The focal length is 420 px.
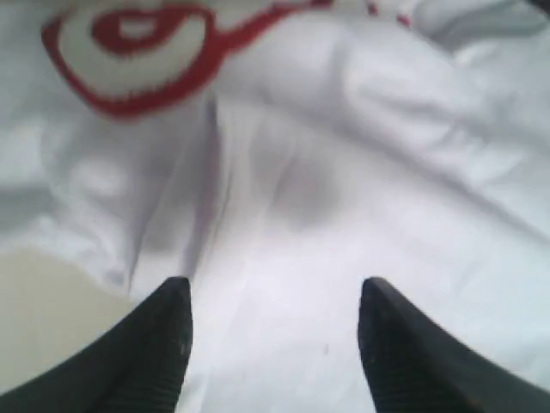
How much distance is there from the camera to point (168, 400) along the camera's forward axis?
9.7 centimetres

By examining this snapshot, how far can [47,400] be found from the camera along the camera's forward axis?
0.205ft

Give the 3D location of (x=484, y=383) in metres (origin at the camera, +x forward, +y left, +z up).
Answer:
(0.069, -0.034, -0.031)

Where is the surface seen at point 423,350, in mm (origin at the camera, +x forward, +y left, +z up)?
(80, -28, -30)

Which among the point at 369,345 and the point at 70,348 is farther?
the point at 70,348

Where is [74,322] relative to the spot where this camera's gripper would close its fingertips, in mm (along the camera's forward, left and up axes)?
(83, 96, -29)

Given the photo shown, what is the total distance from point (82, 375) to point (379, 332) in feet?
0.210

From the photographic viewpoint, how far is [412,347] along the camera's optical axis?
82mm

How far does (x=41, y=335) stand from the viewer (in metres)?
0.200

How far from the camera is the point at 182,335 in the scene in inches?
4.20

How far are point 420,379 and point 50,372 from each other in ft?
0.211

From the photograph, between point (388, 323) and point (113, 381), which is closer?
point (113, 381)

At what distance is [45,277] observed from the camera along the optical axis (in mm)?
204

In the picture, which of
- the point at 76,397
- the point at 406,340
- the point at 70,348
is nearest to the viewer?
the point at 76,397

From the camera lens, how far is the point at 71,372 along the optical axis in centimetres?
7.2

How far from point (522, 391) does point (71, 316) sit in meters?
0.195

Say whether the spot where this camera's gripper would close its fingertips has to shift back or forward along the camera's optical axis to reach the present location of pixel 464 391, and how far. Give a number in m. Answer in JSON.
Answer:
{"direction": "back", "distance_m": 0.054}

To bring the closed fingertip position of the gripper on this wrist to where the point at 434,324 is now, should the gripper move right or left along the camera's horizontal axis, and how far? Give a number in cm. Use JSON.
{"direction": "right", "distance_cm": 3.2}

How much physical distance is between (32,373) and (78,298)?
0.038 metres

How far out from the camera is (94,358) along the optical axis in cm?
7.6

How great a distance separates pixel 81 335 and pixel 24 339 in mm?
25

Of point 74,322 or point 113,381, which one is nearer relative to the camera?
point 113,381

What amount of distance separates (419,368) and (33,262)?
18.9 cm

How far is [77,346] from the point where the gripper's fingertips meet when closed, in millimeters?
130

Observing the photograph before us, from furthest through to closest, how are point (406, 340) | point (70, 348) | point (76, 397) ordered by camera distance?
point (70, 348) → point (406, 340) → point (76, 397)

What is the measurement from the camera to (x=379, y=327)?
0.101 m

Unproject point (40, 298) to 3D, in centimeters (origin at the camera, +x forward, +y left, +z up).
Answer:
(20.3, 11.1, -5.2)
